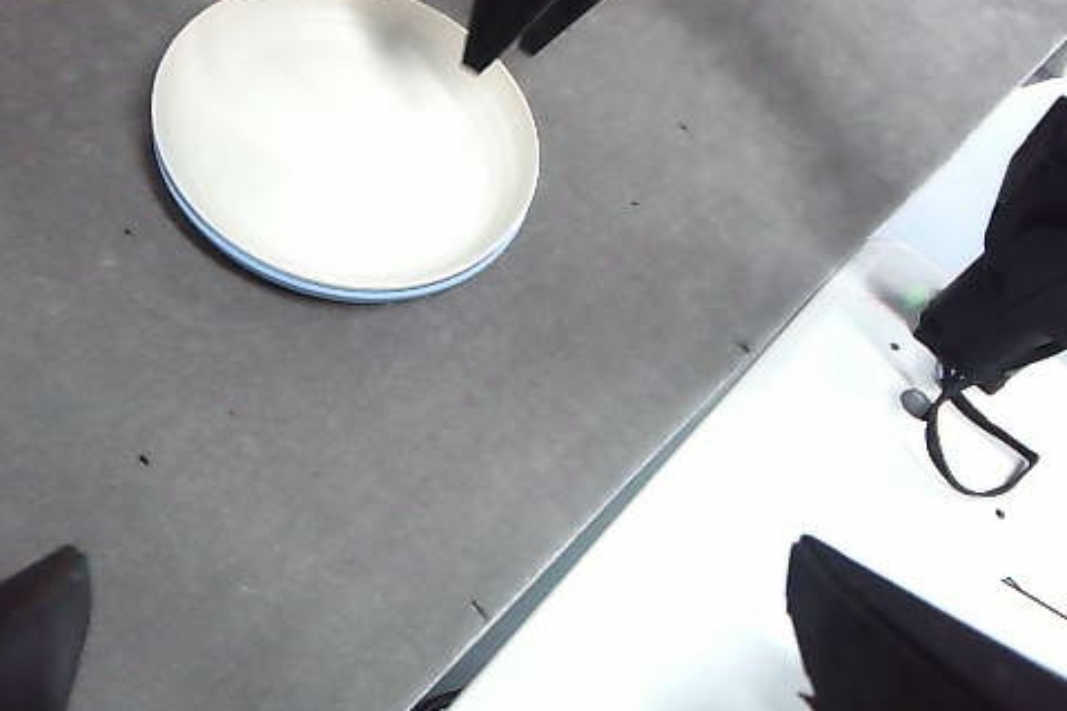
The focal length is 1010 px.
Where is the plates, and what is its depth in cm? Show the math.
Pixel: (339, 125)
Endpoints: (152, 140), (537, 140)
Size in pixels = 537 - 152 = 385 px
True size ≈ 20.6 cm
Depth = focal length * true size / size in pixels = 1010 * 20.6 / 385 = 54.0 cm
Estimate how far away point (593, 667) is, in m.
0.441
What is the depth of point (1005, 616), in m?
0.501
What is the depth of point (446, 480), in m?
0.470
